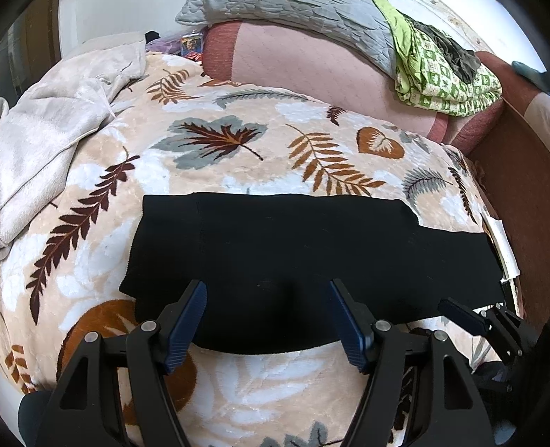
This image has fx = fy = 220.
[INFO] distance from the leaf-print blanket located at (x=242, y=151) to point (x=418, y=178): 13.6 inches
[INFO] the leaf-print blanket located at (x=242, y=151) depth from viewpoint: 11.0 inches
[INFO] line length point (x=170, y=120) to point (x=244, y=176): 6.5 inches
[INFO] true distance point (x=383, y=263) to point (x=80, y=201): 13.2 inches
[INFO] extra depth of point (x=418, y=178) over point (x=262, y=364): 8.6 inches
